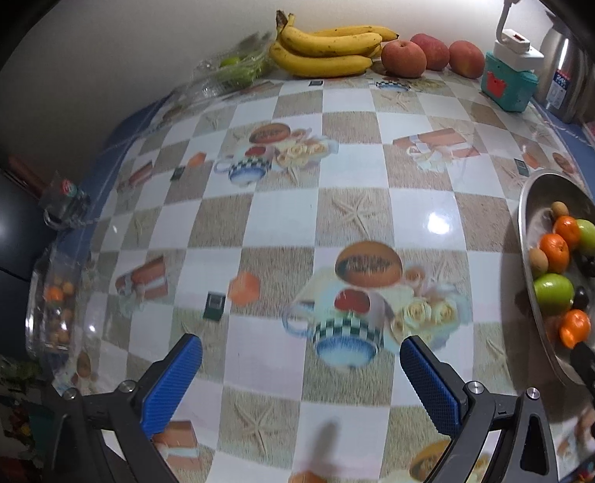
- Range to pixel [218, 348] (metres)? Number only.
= 0.181
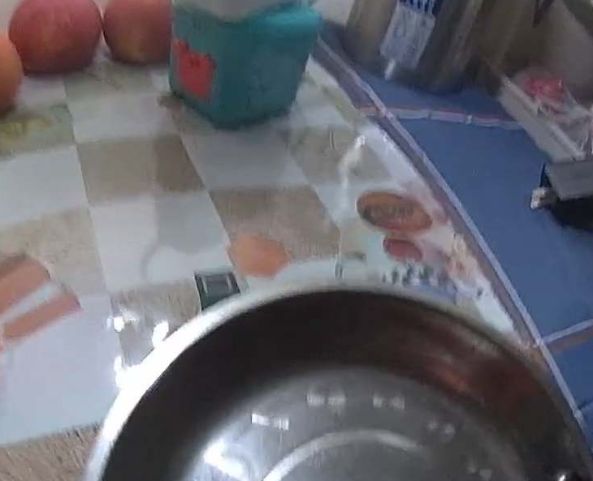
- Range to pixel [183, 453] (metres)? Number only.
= 0.177
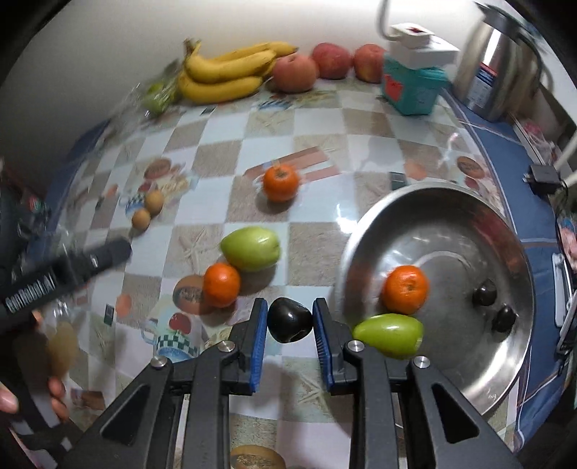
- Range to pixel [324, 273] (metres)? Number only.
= 0.194
